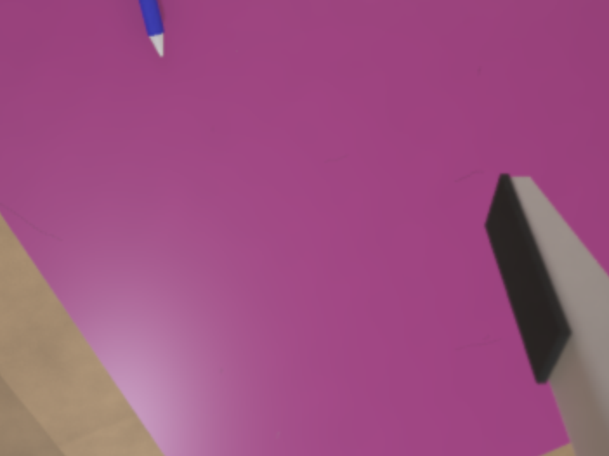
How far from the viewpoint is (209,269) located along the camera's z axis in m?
0.34

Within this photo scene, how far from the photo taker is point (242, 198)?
324 millimetres

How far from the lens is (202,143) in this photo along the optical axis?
11.94 inches

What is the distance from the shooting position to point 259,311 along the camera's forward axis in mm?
363

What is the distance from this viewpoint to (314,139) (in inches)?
12.47

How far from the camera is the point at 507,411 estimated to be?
0.46 m

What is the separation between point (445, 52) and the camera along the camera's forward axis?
31.0 cm

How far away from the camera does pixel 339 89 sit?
30.6cm

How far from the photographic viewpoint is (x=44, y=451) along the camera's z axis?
14.85 inches
